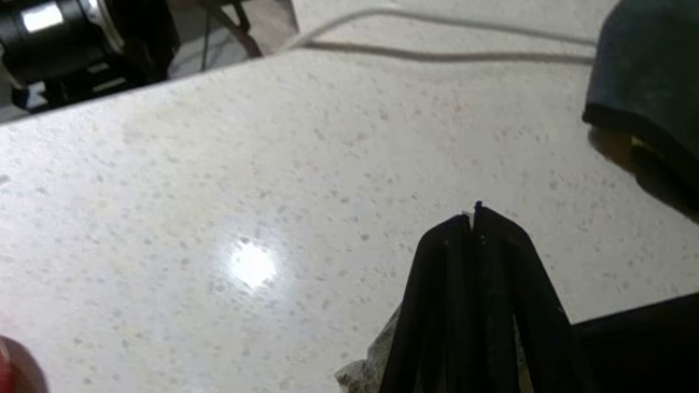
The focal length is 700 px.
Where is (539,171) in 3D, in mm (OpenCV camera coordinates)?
(95, -12, 344)

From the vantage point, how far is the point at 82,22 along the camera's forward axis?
3.601ft

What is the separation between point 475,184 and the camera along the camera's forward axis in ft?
1.131

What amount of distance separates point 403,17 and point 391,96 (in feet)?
0.218

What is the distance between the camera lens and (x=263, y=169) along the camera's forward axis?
37.1 cm

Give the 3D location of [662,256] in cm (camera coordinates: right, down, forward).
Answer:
(14.4, 2.7, 30.5)

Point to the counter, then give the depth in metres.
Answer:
(176, 195), 0.369 metres

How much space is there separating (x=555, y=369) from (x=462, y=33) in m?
0.345

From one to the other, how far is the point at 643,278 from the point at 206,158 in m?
0.231

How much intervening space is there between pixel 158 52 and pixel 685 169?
119.5cm

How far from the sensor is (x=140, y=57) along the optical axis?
1247mm

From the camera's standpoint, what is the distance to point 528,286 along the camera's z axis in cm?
10.6

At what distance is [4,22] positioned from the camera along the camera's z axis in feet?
3.593

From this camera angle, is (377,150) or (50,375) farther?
(377,150)

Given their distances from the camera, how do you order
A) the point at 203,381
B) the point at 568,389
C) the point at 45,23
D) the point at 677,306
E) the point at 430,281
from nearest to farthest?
the point at 568,389 → the point at 430,281 → the point at 677,306 → the point at 203,381 → the point at 45,23

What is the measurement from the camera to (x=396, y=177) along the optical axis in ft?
1.164

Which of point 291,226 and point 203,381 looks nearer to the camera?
point 203,381

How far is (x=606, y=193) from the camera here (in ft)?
1.085

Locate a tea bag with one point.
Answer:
[371,375]
